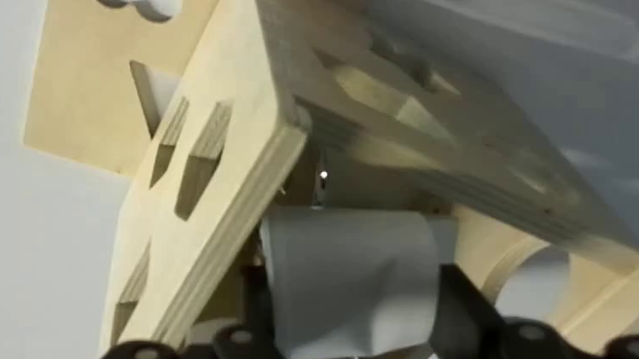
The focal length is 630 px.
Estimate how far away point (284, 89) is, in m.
0.140
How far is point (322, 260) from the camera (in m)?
0.156
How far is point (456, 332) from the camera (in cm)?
14.8
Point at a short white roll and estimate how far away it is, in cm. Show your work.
Location: (351, 284)
Edges: (270, 285), (438, 272)
Size in pixels = √((438 − 270)² + (285 − 272)²) = 169 px
Physical size ≈ 4.2 cm
Distance = focal length × physical size / size in pixels = 630 × 4.2 / 169 = 15.7 cm
